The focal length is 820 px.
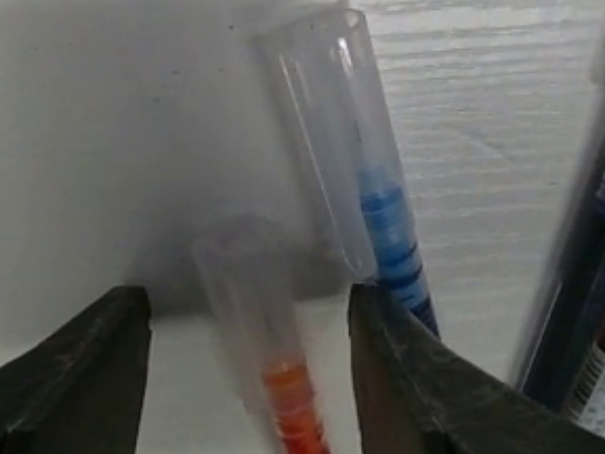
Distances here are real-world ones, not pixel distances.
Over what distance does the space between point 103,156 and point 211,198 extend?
0.064 ft

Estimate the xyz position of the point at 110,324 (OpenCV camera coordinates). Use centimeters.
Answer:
(-2.9, 1.5, 12.4)

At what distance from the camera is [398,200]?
0.146 meters

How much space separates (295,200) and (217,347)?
34mm

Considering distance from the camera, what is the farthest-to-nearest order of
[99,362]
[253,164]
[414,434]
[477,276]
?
[477,276]
[253,164]
[99,362]
[414,434]

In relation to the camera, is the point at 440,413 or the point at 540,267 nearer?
the point at 440,413

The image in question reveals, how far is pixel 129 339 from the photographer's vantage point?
0.135 meters

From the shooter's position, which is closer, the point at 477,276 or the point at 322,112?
the point at 322,112

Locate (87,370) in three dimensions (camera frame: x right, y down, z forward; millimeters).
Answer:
(-29, 19, 109)

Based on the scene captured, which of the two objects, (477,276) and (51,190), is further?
(477,276)

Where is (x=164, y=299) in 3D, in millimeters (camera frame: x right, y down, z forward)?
(-25, 13, 149)

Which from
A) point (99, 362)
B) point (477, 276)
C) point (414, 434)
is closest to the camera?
point (414, 434)

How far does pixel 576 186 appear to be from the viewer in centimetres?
15.3

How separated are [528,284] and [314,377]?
46mm

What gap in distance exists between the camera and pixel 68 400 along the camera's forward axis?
0.099 meters

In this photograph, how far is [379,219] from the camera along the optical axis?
0.480ft

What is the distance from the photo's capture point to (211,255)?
145 millimetres

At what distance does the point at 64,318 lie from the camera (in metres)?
0.147

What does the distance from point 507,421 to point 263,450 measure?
98mm

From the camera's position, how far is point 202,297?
0.150 metres

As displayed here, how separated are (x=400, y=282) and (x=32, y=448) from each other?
8.2 cm

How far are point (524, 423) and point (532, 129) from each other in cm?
7.3

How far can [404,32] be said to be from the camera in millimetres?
130
